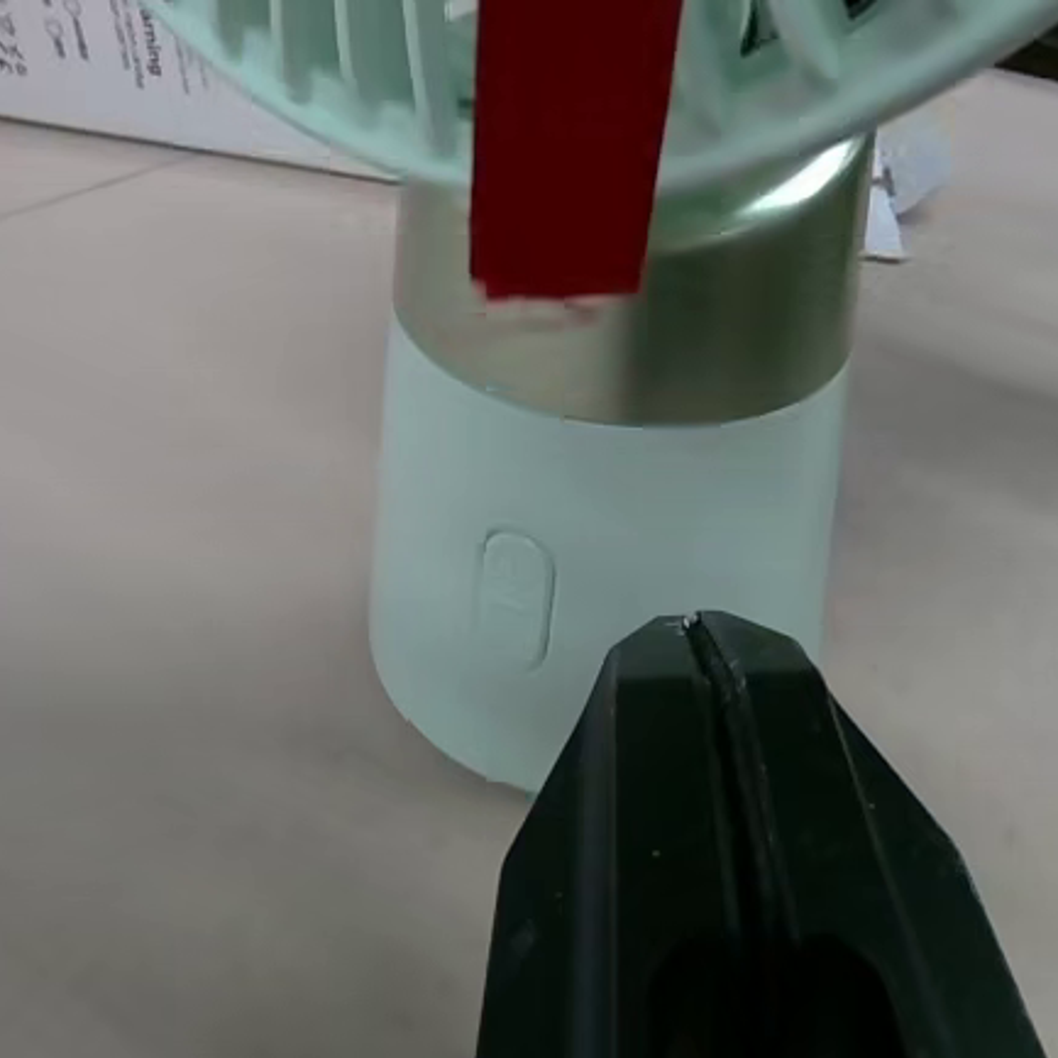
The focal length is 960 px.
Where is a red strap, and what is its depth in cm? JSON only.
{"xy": [570, 72], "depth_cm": 5.6}
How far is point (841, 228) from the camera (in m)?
0.115
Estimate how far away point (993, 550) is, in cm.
20.7
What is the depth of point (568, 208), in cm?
6.2
